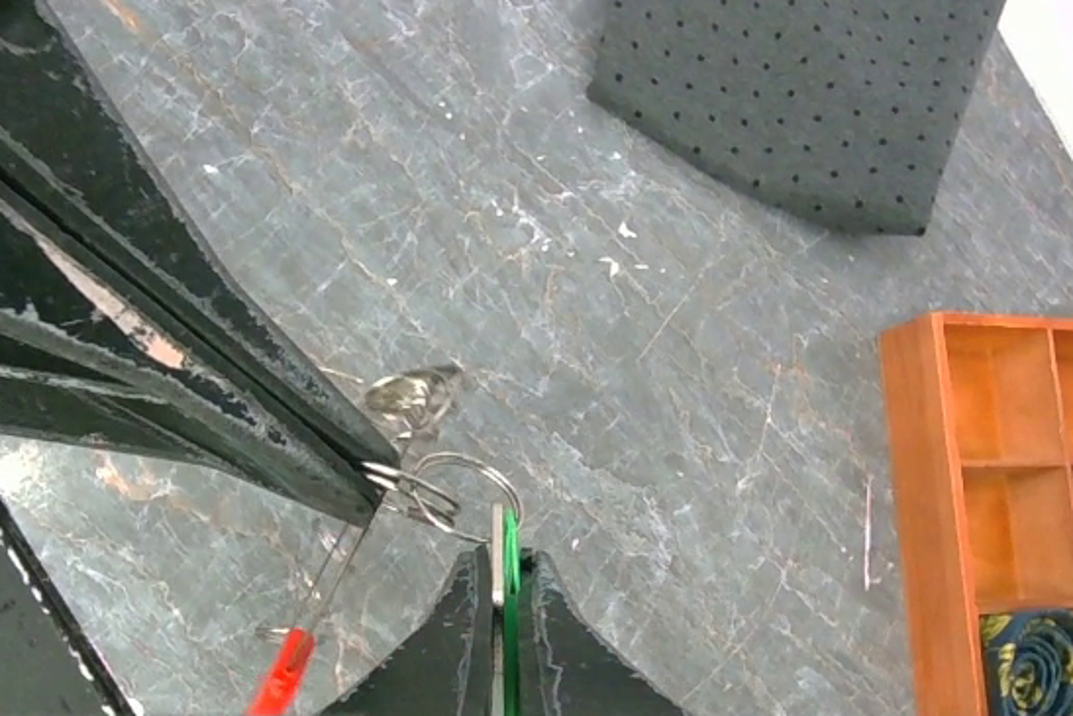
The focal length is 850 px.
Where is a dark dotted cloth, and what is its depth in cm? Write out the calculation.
Position in the image: (801, 93)
Opposite edges: (622, 116), (960, 116)
Span in the image = 960 - 622 = 338 px
Physical span ≈ 20.8 cm
Distance from the camera = focal length · physical span / span in the image = 850 · 20.8 / 338 = 52.3 cm
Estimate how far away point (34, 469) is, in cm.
38.5
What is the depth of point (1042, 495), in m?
0.516
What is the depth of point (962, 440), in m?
0.537
